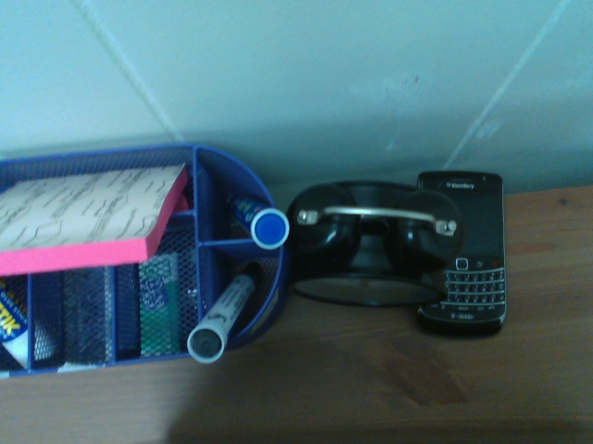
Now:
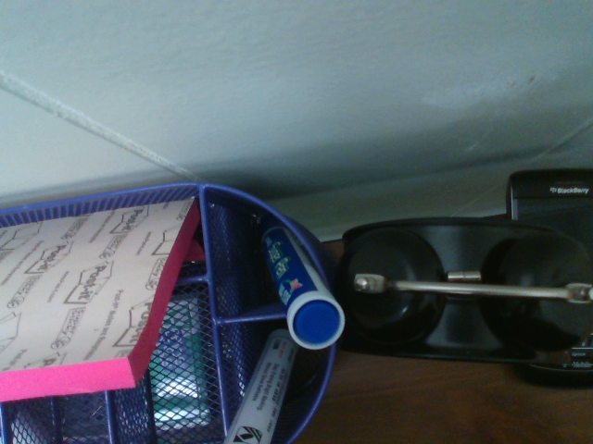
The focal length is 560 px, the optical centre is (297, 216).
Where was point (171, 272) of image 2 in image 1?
[169, 206]
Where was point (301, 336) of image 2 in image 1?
[260, 238]
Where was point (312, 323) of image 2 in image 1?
[267, 229]
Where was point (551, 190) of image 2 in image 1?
[447, 184]
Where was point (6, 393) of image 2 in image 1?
[56, 260]
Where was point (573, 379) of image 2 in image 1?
[460, 329]
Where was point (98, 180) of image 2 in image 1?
[120, 139]
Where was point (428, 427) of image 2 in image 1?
[351, 367]
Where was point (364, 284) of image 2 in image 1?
[304, 217]
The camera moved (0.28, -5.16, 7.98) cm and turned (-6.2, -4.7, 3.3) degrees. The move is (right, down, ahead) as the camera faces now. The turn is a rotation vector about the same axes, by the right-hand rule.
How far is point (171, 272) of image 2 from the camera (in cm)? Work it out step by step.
Match in image 1: (169, 206)
Lens distortion: small
With the camera's turn undone = (169, 206) rotated by (6.2, 4.7, -3.3) degrees = (214, 152)
Disparity in y = 152 − 272 = -120 px
Pixels from centre = 152 − 216 = -64 px
Depth = (focal length × move down − pixels from centre × move ahead) ÷ disparity = (560 × (-5.16) − (-64) × 7.98) ÷ (-120) = (-2889.6 − (-510.72)) ÷ (-120) = -2378.88 ÷ (-120) = 19.8 cm
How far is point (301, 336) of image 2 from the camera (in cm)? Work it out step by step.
Match in image 1: (260, 238)
Lens distortion: small
With the camera's turn undone = (260, 238) rotated by (6.2, 4.7, -3.3) degrees = (306, 178)
Disparity in y = 178 − 336 = -158 px
Pixels from centre = 178 − 216 = -38 px
Depth = (focal length × move down − pixels from centre × move ahead) ÷ disparity = (560 × (-5.16) − (-38) × 7.98) ÷ (-158) = (-2889.6 − (-303.24)) ÷ (-158) = -2586.36 ÷ (-158) = 16.4 cm
